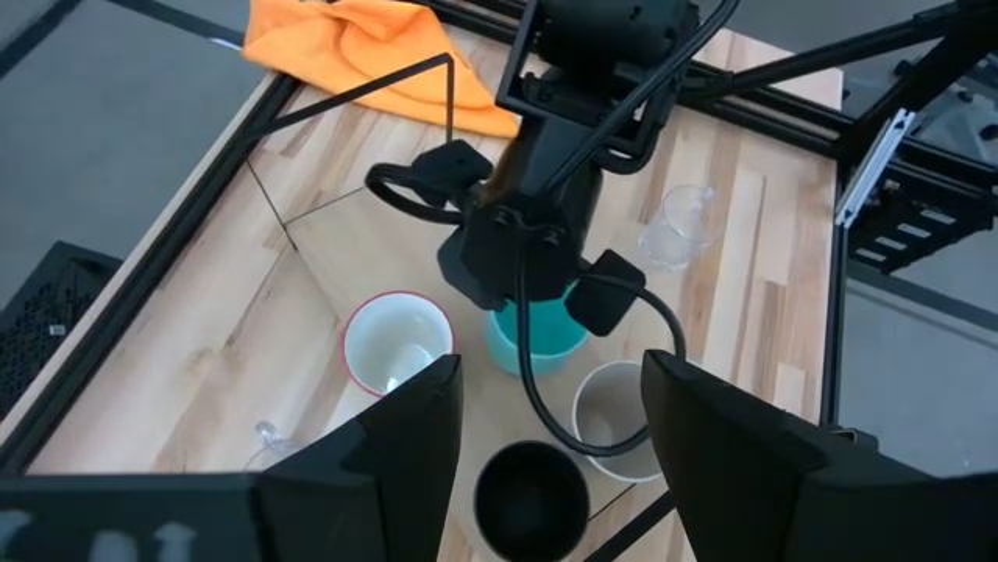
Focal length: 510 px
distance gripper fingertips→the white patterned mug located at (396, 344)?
36.1 cm.
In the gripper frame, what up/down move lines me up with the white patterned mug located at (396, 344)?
14.8 cm down.
